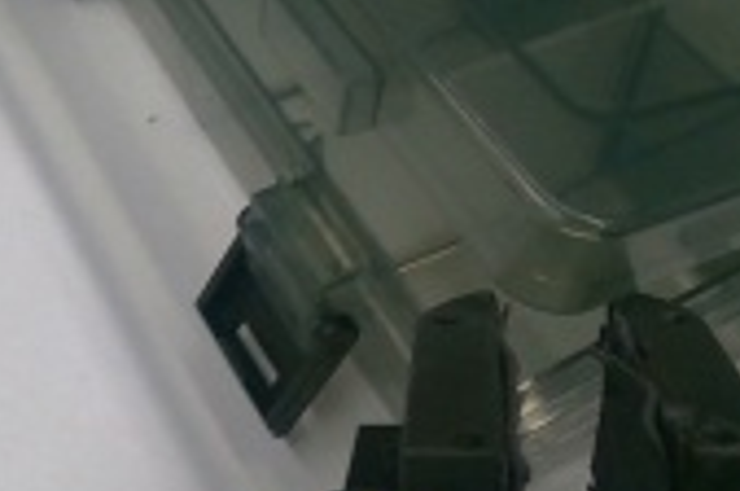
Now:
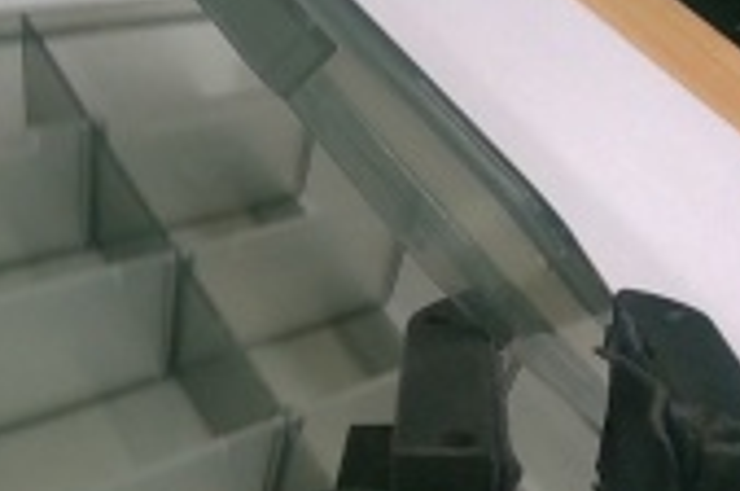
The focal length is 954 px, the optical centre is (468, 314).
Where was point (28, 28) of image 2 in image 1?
out of view
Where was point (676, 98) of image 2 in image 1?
out of view
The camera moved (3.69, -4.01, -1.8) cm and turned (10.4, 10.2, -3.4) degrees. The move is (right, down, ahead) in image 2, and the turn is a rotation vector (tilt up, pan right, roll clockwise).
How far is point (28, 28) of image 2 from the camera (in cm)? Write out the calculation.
Same point in image 1: out of view, so can't triangulate
Depth ≈ 24.5 cm
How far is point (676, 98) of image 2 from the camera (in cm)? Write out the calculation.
Same point in image 1: out of view, so can't triangulate
Depth ≈ 39.7 cm
